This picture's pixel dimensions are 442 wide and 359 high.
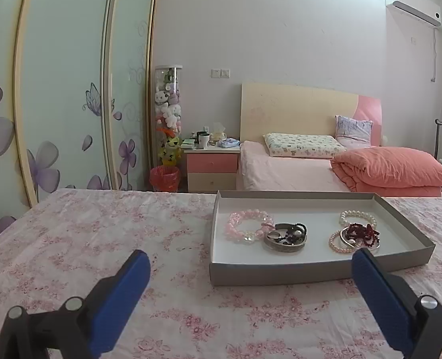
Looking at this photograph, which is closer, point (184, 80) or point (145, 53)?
point (145, 53)

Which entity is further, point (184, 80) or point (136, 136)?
point (184, 80)

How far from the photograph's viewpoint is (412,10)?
161.0 centimetres

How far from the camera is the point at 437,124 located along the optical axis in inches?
69.49

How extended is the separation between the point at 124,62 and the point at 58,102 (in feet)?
2.683

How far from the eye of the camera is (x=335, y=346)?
174 mm

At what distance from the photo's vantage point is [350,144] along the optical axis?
197.7cm

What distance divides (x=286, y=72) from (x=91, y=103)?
1.724m

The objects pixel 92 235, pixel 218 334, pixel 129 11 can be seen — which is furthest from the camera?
pixel 129 11

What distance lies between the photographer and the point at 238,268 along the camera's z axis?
0.253m

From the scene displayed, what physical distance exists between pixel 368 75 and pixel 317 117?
78.6 centimetres

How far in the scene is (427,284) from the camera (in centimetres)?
21.8

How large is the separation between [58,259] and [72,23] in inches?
47.98

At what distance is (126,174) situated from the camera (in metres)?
1.807

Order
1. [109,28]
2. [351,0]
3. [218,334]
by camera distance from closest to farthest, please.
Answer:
[218,334] < [109,28] < [351,0]

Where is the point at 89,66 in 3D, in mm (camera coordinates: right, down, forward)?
(-784, -652, 1169)

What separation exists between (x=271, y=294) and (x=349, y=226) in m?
0.193

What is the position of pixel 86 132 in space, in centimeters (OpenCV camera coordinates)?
(-78.3, -26.8, 124.4)

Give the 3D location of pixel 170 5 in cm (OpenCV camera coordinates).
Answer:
(-54.7, -167.8, 191.5)

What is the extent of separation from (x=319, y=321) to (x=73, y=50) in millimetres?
1429

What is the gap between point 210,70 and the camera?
2.139 meters

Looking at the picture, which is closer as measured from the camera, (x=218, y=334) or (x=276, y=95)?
(x=218, y=334)

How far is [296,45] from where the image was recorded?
202.1cm
